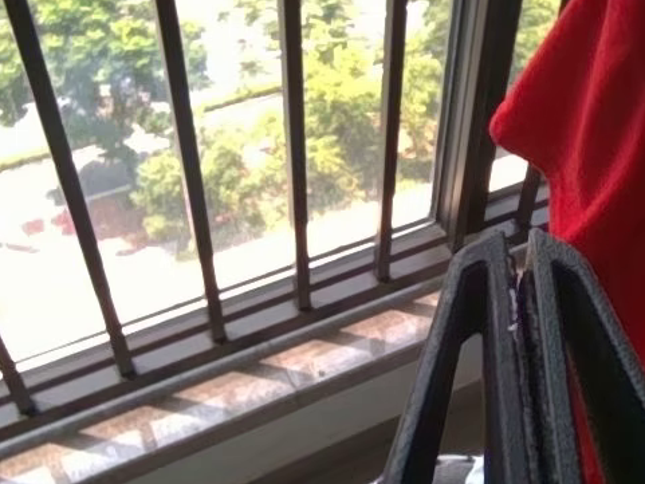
does the spot at pixel (150,2) sit closer to the lens than the spot at pixel (262,326) does
Yes or no? yes
Next, the distance between the spot at pixel (168,460) and the spot at pixel (165,476). In centimetres, please. ~2.4 cm
What's the z-distance of the spot at pixel (225,67) from the camera? In centimetres, please. ~84.7 cm
Along the viewing direction, how far away is the spot at pixel (165,476)? In centimetres, please. ~101.7 cm
Find the depth of the spot at pixel (286,330). In centimetres, please. ~107.4 cm
